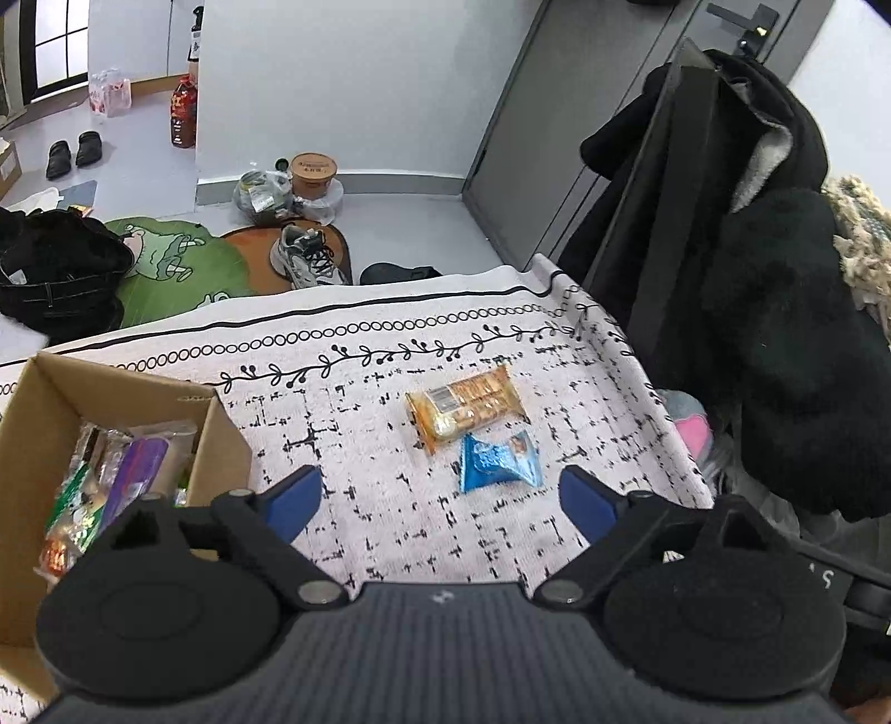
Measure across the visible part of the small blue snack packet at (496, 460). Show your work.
Physical size: about 5.8 cm
Edges: (460, 463), (538, 457)
Size in pixels = sqrt((538 - 460)^2 + (463 - 457)^2) = 78 px
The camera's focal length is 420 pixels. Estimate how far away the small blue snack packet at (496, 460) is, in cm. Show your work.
Depth = focal length * physical size / size in pixels = 420 * 5.8 / 78 = 31.2 cm
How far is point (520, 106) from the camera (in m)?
1.073
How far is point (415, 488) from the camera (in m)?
0.295
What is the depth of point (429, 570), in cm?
26.5
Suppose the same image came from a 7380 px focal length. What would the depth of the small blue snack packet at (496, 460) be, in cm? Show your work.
Depth = focal length * physical size / size in pixels = 7380 * 5.8 / 78 = 548.8 cm
